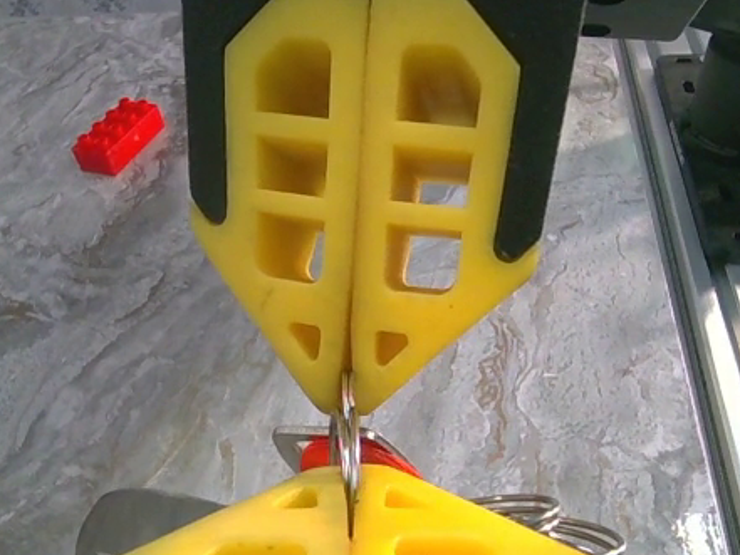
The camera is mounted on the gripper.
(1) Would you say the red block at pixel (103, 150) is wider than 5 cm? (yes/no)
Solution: No
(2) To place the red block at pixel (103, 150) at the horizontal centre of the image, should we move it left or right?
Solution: right
